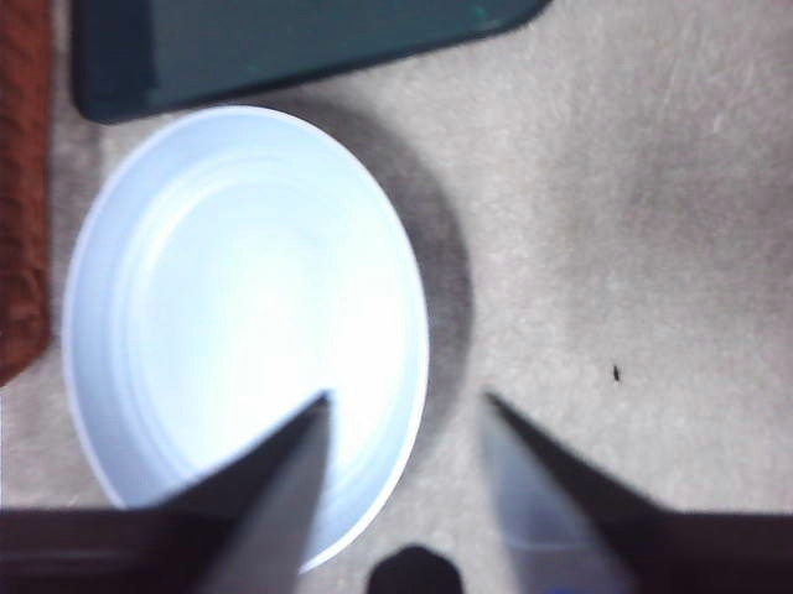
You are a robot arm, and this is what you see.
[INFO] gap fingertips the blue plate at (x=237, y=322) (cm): 16.7
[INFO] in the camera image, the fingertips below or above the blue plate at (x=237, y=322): below
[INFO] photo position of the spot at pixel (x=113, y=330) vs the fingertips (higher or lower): higher
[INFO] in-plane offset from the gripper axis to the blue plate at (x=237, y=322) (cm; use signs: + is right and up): -8.2, -3.7
